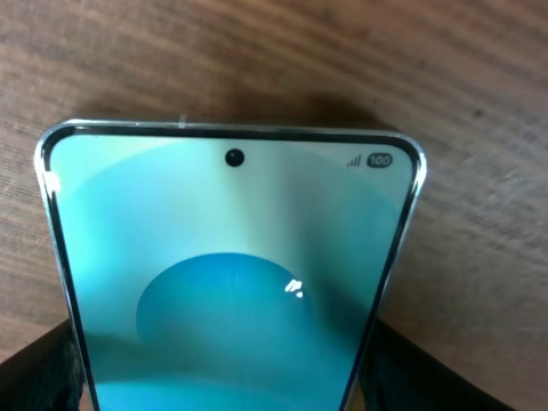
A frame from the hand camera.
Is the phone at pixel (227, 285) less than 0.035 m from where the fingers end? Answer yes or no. yes
